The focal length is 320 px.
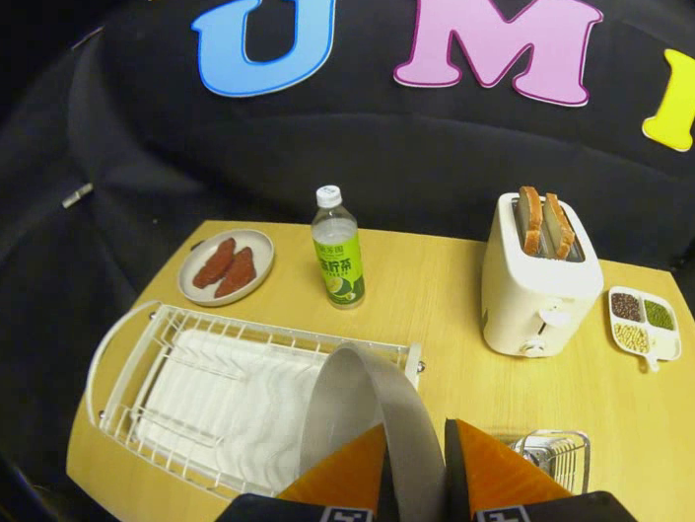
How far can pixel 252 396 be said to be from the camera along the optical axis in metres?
0.379

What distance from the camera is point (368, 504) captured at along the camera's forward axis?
67mm

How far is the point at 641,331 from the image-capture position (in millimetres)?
344

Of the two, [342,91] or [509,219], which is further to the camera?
[342,91]

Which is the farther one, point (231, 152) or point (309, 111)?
point (231, 152)

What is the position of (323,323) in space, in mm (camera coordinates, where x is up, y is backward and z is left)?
(-103, -472, 37)

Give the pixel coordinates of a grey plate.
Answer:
[362,394]

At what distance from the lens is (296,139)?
0.591 m

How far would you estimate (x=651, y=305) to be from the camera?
14.73 inches

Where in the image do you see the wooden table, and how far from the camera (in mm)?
[441,325], 441 mm

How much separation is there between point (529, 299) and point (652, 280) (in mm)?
442

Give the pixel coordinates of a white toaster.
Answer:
(534,290)

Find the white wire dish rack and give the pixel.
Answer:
(204,394)

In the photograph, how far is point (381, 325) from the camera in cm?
45.6

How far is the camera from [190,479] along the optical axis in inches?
11.60

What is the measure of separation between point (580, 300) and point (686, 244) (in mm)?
690

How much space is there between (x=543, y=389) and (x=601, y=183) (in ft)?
1.616

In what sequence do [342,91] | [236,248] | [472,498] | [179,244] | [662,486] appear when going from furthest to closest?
[179,244]
[236,248]
[342,91]
[662,486]
[472,498]

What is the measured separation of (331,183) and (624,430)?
2.315 ft

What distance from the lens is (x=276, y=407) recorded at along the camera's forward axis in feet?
1.190

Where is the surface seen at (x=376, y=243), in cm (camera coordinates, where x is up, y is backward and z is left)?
(3.9, -61.2, -5.3)

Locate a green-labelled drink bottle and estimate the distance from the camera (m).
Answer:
(338, 248), 0.406 m

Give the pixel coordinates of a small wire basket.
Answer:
(554, 453)
